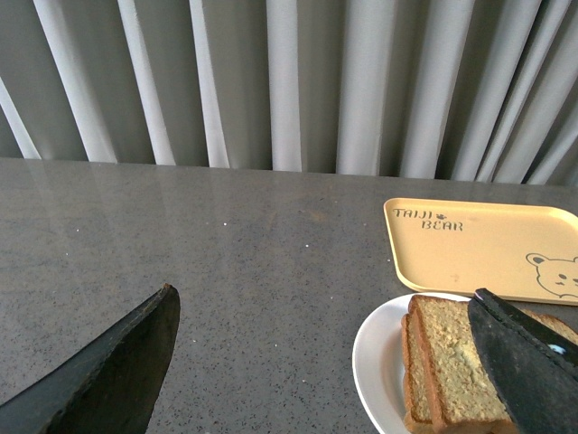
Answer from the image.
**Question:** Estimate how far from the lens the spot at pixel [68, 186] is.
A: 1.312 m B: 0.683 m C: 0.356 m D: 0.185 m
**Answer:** B

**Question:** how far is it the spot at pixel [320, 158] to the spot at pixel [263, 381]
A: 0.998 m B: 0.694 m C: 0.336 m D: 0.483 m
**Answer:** D

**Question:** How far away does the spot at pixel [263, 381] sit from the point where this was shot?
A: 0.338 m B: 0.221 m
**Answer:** A

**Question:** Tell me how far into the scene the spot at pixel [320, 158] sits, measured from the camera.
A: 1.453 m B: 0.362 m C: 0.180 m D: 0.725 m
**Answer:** D

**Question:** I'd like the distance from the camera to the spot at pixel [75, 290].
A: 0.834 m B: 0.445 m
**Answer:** B

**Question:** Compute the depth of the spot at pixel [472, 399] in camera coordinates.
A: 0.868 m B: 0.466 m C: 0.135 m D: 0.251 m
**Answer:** D

